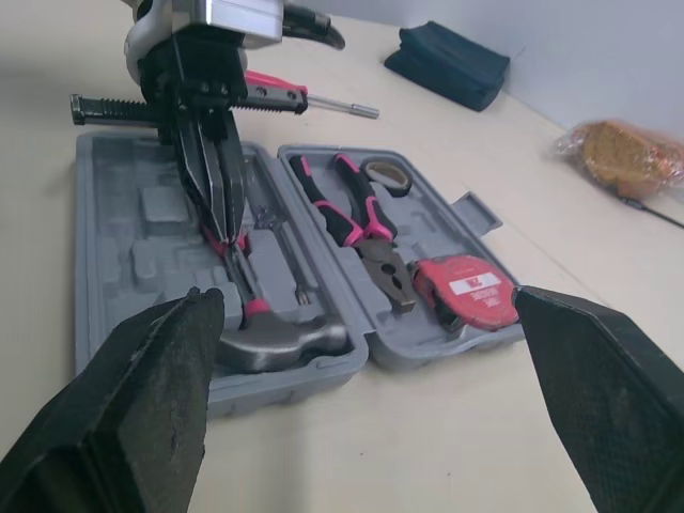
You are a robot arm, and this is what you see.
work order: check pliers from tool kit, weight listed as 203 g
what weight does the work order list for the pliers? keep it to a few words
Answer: 203 g
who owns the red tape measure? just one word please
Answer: unknown
Where along the depth axis is the point at (309,308), counting from the camera? I need it in cm. Digits only.
Answer: 20.7
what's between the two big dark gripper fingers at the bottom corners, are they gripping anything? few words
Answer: not gripping anything, they're open
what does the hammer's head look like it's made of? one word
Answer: metal
Estimate the distance between the camera and the point at (122,254). I need it in cm. Digits only.
Answer: 20.8
